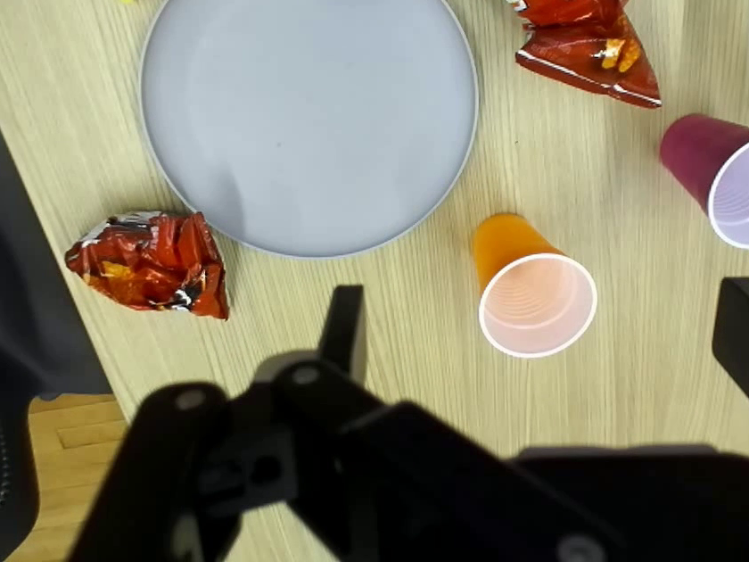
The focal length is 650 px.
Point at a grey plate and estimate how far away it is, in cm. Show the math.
Pixel: (309, 98)
Opposite edges: (140, 93), (477, 93)
Size in the image = 477 - 140 = 337 px
True size ≈ 26.8 cm
Distance = focal length × true size / size in the image = 650 × 26.8 / 337 = 51.7 cm
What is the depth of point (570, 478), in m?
0.092
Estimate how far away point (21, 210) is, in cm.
80.1
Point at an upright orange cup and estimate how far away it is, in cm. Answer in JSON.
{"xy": [497, 253], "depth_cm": 52.2}
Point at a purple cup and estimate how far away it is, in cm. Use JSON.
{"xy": [698, 157], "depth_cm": 51.0}
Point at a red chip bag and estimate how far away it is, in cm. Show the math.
Pixel: (150, 263)
Opposite edges: (67, 251), (224, 268)
Size in the image = √((224 - 67)² + (268 - 251)²) = 158 px
True size ≈ 12.2 cm
Distance = focal length × true size / size in the image = 650 × 12.2 / 158 = 50.2 cm
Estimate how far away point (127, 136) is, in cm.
53.4
